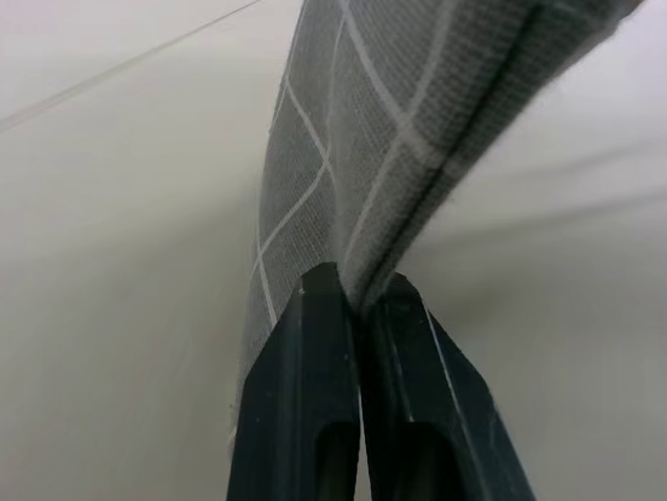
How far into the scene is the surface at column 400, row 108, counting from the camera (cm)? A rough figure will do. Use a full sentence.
The surface at column 400, row 108 lies at roughly 6 cm from the camera.
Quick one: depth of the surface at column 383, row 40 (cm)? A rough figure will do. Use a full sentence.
From the viewpoint of this photo, the surface at column 383, row 40 is 7 cm away.
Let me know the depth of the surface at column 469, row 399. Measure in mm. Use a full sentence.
The camera sees the surface at column 469, row 399 at a depth of 62 mm.
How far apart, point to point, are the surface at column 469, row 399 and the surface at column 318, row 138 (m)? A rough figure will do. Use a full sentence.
The 3D distance between the surface at column 469, row 399 and the surface at column 318, row 138 comes to 0.07 m.
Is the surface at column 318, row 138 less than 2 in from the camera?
no
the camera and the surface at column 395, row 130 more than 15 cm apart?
no
